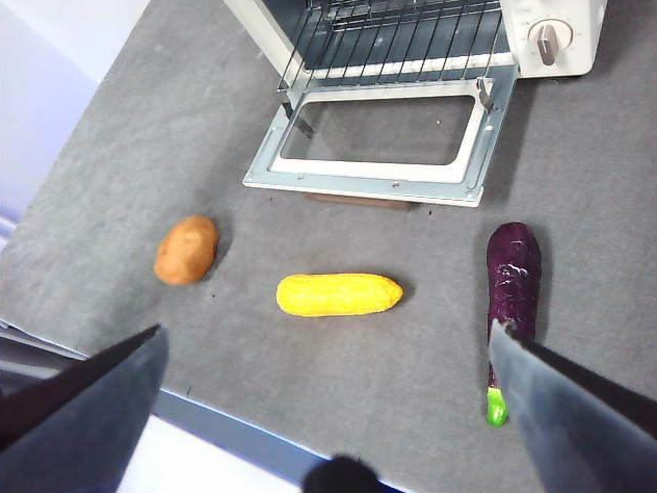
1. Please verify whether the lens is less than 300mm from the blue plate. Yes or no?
not visible
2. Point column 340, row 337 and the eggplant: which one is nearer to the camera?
the eggplant
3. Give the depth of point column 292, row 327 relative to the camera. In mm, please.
504mm
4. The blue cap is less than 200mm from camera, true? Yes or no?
not in view
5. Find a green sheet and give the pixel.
green sheet not visible
